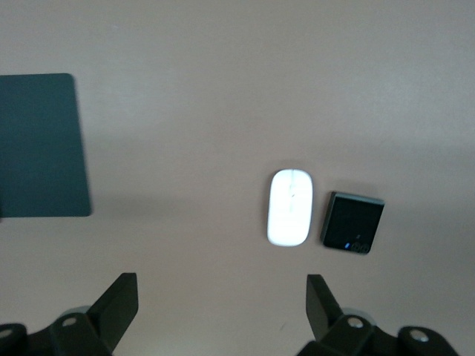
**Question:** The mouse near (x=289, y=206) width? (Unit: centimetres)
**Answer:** Approx. 5.9cm.

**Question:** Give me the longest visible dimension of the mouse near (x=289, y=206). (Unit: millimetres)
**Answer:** Approx. 113mm.

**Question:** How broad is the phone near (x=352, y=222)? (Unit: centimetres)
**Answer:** Approx. 7.5cm.

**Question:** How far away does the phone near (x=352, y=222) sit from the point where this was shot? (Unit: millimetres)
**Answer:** Approx. 408mm.

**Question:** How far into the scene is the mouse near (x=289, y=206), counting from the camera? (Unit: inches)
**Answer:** Approx. 15.6in.

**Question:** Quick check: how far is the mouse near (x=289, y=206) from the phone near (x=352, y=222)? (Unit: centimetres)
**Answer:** Approx. 9.7cm.

